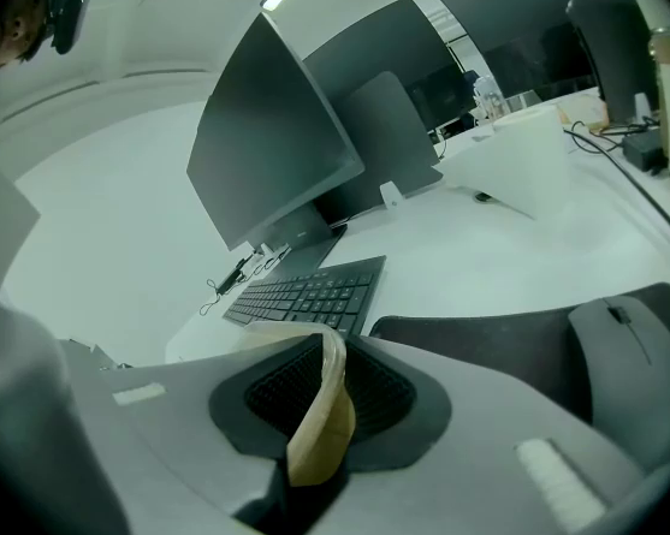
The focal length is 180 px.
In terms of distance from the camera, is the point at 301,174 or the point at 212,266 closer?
the point at 301,174

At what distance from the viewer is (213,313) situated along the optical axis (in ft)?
1.774

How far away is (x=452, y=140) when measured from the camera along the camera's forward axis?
561mm

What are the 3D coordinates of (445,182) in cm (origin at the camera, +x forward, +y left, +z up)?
(32.1, -23.5, 17.7)

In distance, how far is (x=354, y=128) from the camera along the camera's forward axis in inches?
11.83

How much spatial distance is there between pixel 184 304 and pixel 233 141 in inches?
58.00

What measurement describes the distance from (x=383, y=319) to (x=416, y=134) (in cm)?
32.7

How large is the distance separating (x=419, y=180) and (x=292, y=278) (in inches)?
12.51

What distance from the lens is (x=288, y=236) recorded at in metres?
0.492

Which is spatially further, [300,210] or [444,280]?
[300,210]

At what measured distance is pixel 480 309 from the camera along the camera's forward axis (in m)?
0.118

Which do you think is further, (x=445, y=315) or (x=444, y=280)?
(x=444, y=280)

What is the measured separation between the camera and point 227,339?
13.31 inches

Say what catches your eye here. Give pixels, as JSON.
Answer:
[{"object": "wall", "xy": [124, 203]}]

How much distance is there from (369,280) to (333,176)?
15.1 cm

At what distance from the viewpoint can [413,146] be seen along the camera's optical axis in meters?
0.282

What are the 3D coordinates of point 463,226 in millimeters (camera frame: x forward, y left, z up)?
(198, -165, 50)

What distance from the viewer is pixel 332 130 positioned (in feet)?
0.636
